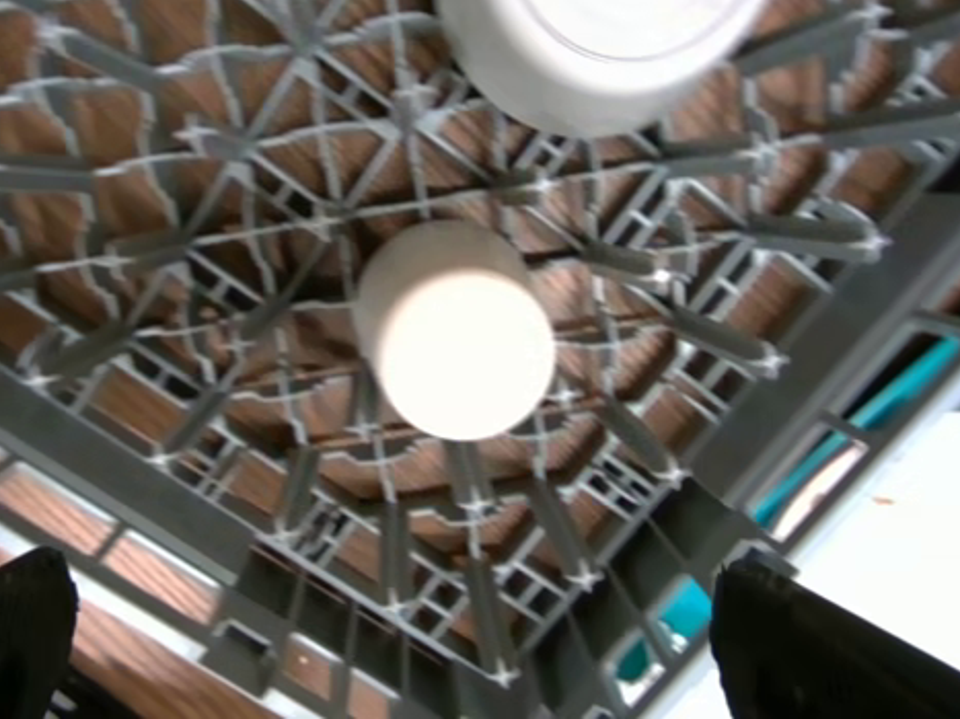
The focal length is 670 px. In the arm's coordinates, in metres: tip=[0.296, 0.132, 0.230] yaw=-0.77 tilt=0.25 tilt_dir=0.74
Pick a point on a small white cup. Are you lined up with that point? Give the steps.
Small white cup: pixel (451, 321)
Going straight down, the gripper lands at: (388, 381)
Gap right in the image ≈ 0.020 m
Gap up in the image ≈ 0.019 m
Image right, in the arm's axes = (cos(yaw), sin(yaw)) = (cos(-0.77), sin(-0.77)) = (0.718, -0.696)
Image up, in the arm's axes = (-sin(yaw), cos(yaw)) = (0.696, 0.718)
Move = gap right × image right + gap up × image up = 0.020 × (0.718, -0.696) + 0.019 × (0.696, 0.718) = (0.028, 0.000) m
New position = tip + move = (0.296, 0.132) + (0.028, 0.000) = (0.324, 0.132) m
Length of the move = √(0.028² + 0.000²) = 0.028 m
Lined up (within 0.02 m)? 0.028 ≥ 0.02, so no
